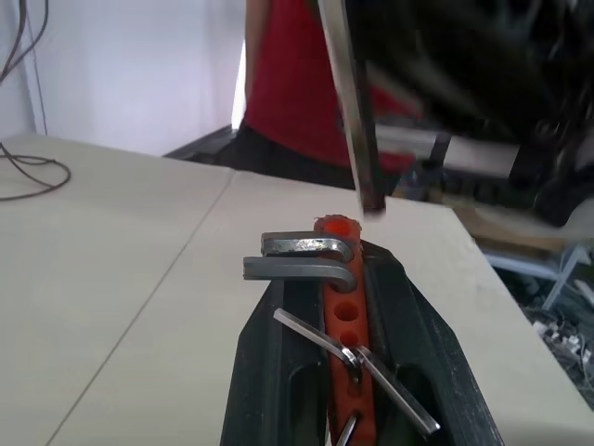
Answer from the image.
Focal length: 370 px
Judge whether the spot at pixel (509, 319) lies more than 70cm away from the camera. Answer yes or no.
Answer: No.
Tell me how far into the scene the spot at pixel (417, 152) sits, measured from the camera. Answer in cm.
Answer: 11.8cm.
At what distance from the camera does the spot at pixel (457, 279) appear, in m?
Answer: 0.449m.
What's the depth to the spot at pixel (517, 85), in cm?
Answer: 8.1cm.
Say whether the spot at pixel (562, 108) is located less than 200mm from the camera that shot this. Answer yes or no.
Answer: Yes.
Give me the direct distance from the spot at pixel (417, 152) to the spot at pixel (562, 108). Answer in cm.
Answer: 4.0cm.
